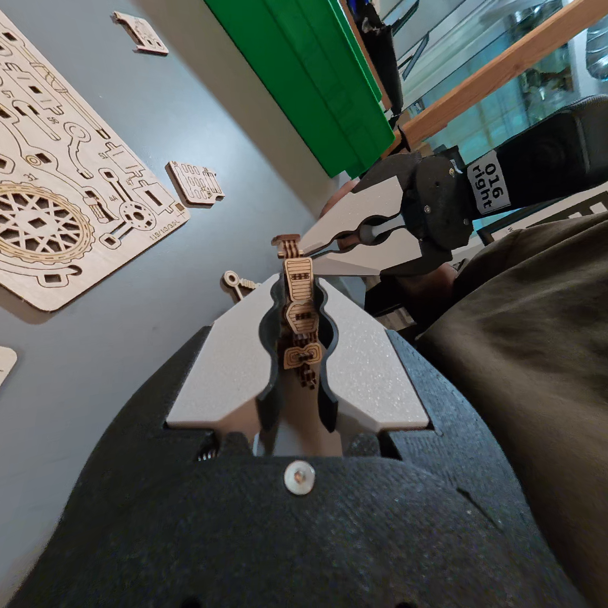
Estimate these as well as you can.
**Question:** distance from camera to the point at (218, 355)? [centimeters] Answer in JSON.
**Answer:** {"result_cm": 8.3}

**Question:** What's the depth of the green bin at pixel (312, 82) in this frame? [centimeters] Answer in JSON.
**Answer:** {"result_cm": 30.5}

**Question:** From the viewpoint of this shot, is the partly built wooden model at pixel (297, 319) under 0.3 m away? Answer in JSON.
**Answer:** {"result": true}

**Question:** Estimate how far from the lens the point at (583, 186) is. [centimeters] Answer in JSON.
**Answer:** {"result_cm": 13.3}

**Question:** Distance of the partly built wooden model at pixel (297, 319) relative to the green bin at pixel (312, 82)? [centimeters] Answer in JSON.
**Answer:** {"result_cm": 32.0}

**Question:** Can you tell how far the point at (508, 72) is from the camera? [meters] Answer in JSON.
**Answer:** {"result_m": 1.945}

